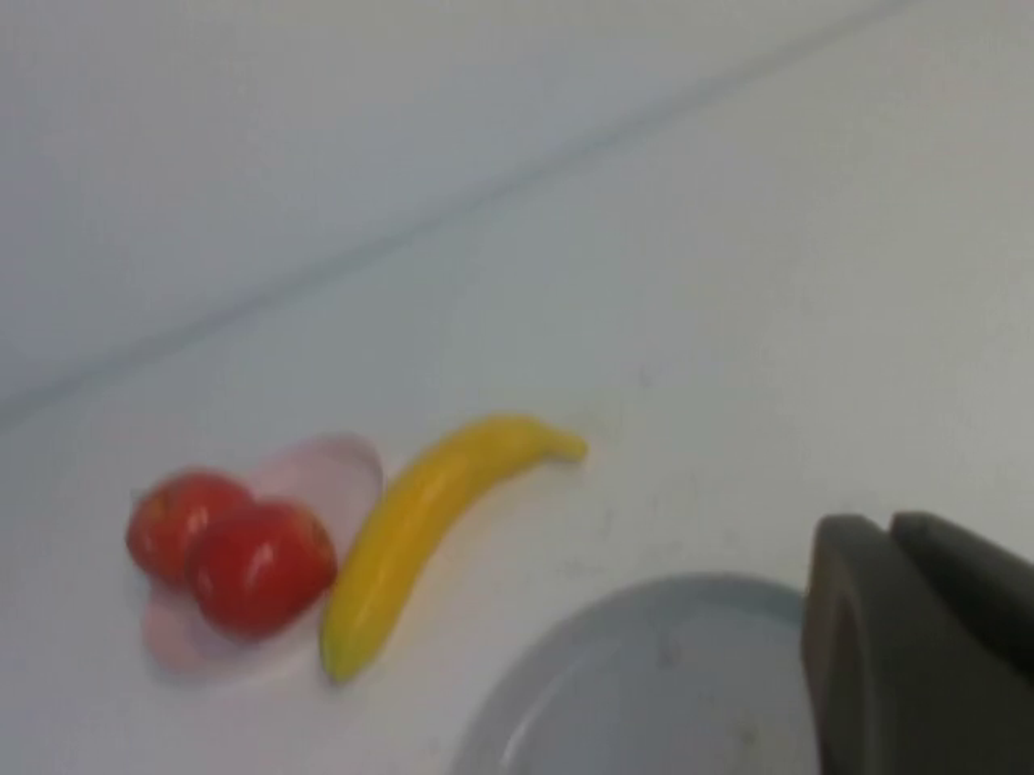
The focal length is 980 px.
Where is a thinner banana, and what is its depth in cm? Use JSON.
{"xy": [424, 525], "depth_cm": 53.1}
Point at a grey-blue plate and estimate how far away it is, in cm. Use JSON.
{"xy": [647, 695], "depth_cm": 41.5}
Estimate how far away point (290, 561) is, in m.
0.520
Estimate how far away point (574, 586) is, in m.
0.482
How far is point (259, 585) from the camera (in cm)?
51.5
